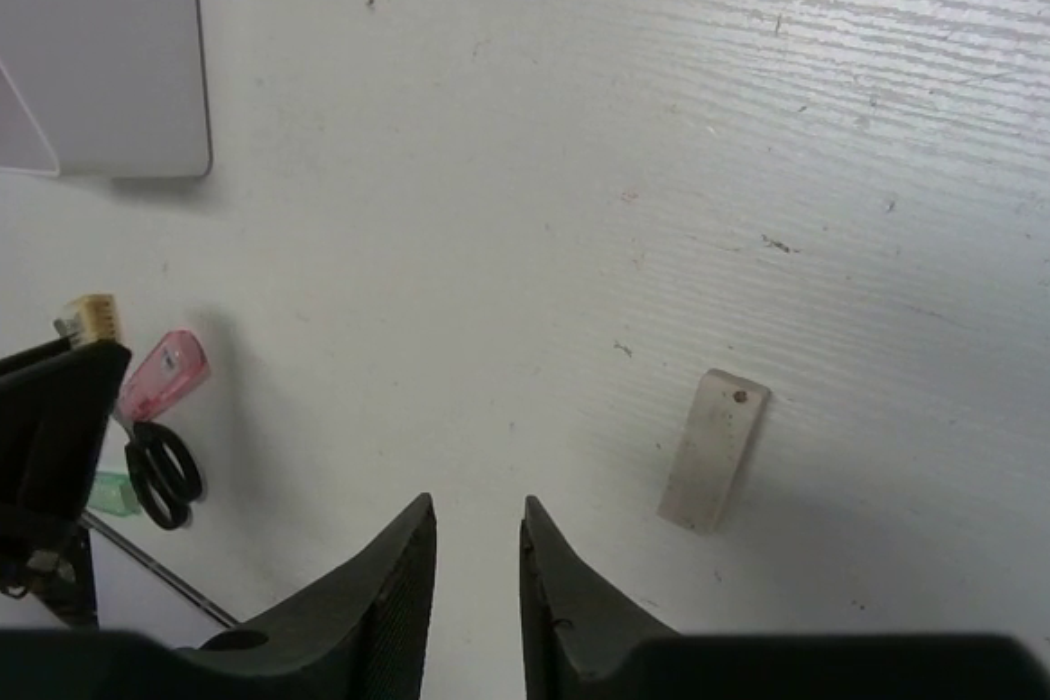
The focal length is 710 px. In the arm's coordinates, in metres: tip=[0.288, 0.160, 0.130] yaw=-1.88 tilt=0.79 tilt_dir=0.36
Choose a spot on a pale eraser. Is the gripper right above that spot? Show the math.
Pale eraser: pixel (729, 403)
Where the gripper would land: (671, 397)
Gap right in the picture ~ 0.023 m
Gap up in the picture ~ 0.004 m
Picture right, in the arm's axes = (cos(yaw), sin(yaw)) = (cos(-1.88), sin(-1.88)) = (-0.304, -0.953)
Picture up, in the arm's axes = (-sin(yaw), cos(yaw)) = (0.953, -0.304)
Move = gap right * picture right + gap up * picture up = 0.023 * (-0.304, -0.953) + 0.004 * (0.953, -0.304) = (-0.003, -0.023) m
Target = tip + move = (0.288, 0.160) + (-0.003, -0.023) = (0.285, 0.137) m
Length of the move = sqrt((-0.003)**2 + (-0.023)**2) = 0.023 m
Lined up (within 0.02 m)? 0.023 >= 0.02, so no
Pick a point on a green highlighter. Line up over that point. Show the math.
Green highlighter: pixel (112, 493)
Where the gripper would land: (671, 397)
Gap right in the picture ~ -0.362 m
Gap up in the picture ~ -0.113 m
Picture right, in the arm's axes = (cos(yaw), sin(yaw)) = (cos(-1.88), sin(-1.88)) = (-0.304, -0.953)
Picture up, in the arm's axes = (-sin(yaw), cos(yaw)) = (0.953, -0.304)
Move = gap right * picture right + gap up * picture up = -0.362 * (-0.304, -0.953) + (-0.113) * (0.953, -0.304) = (0.002, 0.379) m
Target = tip + move = (0.288, 0.160) + (0.002, 0.379) = (0.290, 0.539) m
Length of the move = sqrt(0.002**2 + 0.379**2) = 0.379 m
Lined up already (within 0.02 m)? 0.379 >= 0.02, so no
